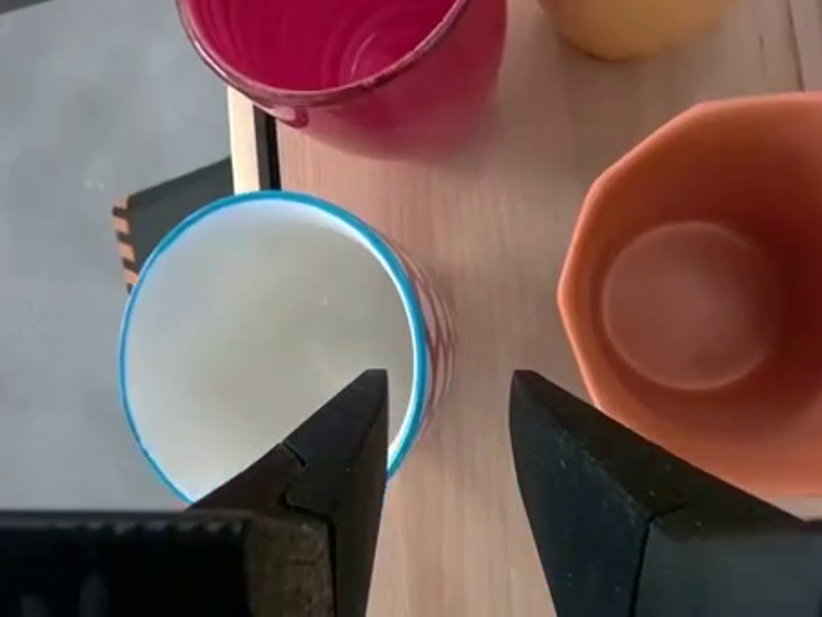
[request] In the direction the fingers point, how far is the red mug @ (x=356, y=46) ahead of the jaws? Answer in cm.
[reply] 14.5 centimeters
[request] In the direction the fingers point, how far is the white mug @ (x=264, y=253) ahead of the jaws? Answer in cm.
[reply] 4.1 centimeters
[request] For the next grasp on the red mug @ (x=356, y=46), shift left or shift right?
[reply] left
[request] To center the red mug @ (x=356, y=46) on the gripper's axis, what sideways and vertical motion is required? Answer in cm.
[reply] left: 2.8 centimeters, then up: 6.8 centimeters
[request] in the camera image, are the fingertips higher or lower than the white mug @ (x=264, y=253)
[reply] lower
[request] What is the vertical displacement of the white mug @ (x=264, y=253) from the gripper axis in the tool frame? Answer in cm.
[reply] up: 1.6 centimeters
